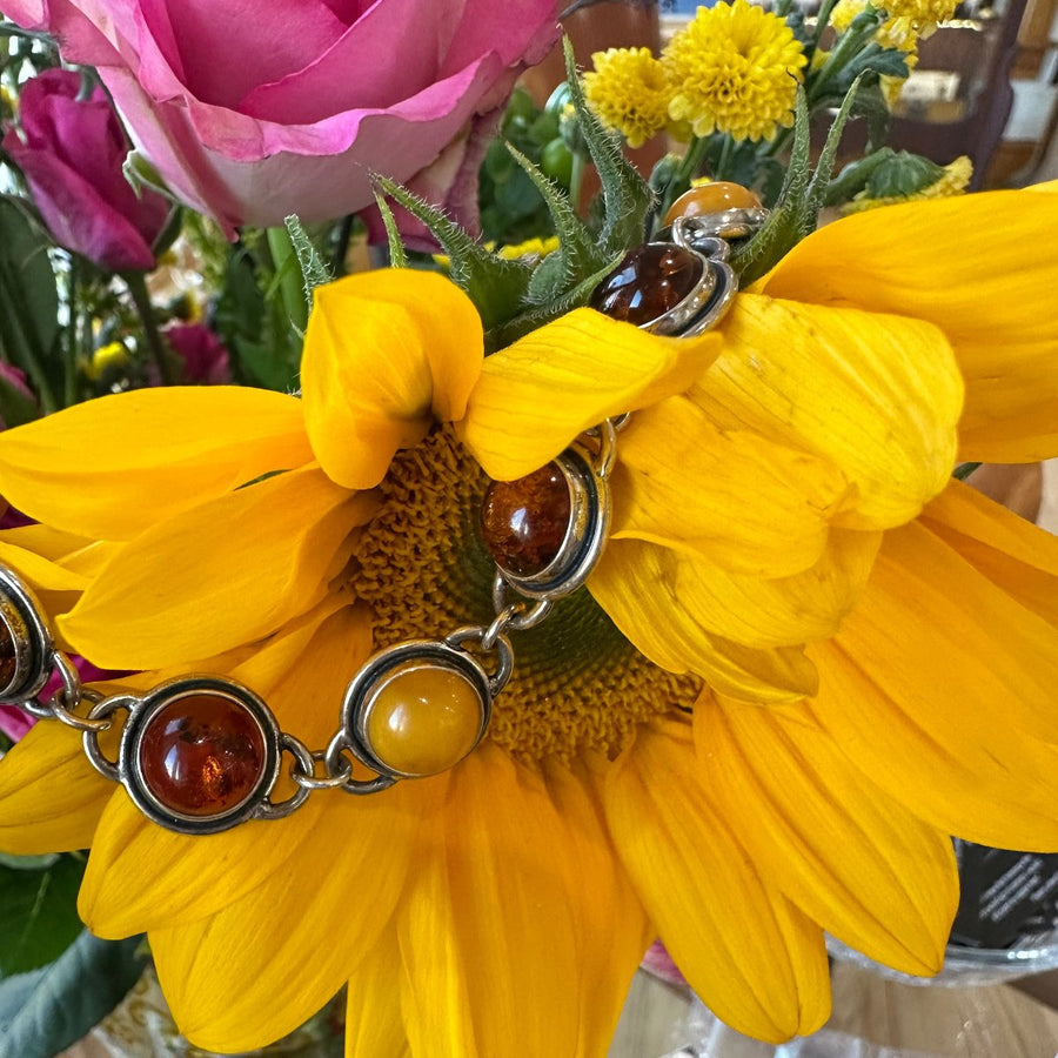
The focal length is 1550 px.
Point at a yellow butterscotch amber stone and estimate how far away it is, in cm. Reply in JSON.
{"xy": [423, 718], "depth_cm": 14.3}
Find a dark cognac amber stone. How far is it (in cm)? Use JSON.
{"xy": [202, 755], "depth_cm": 14.0}
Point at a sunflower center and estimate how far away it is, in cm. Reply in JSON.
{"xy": [455, 593], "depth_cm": 16.6}
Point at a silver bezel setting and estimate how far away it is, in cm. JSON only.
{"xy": [144, 723], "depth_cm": 14.1}
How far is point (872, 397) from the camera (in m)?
0.126
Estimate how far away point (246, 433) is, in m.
0.130
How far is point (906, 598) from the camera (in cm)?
14.7
